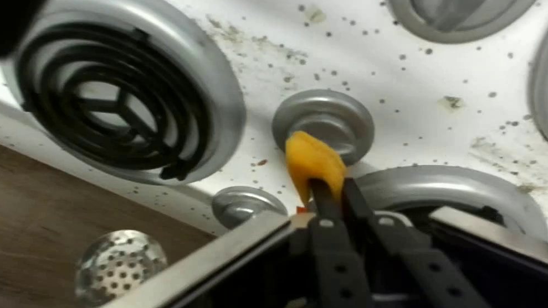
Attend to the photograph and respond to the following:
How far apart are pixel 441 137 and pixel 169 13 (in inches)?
5.72

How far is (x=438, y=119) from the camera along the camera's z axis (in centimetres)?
20.0

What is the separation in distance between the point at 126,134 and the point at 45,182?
0.322 ft

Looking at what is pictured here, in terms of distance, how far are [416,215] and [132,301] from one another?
7.30 inches

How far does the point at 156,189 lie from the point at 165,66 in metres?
0.12

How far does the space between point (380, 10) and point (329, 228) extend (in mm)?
98

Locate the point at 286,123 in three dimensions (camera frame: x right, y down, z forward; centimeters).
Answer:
(0.6, -1.6, 21.7)

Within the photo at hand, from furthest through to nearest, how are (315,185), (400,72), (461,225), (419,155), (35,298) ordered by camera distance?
1. (35,298)
2. (419,155)
3. (400,72)
4. (315,185)
5. (461,225)

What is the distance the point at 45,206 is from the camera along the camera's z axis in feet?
0.91

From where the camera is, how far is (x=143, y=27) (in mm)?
187

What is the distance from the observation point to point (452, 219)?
0.406 ft

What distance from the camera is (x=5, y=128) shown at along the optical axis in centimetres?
26.5

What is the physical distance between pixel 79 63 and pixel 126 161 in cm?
6.4

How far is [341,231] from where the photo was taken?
0.12m

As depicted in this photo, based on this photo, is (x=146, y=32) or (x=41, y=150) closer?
(x=146, y=32)

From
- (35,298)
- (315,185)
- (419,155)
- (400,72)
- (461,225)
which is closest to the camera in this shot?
(461,225)

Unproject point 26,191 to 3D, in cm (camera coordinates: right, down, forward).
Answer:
(-16.9, 2.6, 27.4)

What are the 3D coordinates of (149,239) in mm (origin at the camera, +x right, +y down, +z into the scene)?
(-68, 47, 221)

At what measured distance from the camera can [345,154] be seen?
220mm

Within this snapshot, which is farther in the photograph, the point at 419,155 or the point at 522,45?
the point at 419,155

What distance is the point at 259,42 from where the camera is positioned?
19.0 centimetres

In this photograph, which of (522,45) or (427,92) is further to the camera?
(427,92)

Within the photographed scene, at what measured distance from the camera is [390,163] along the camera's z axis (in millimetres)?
228
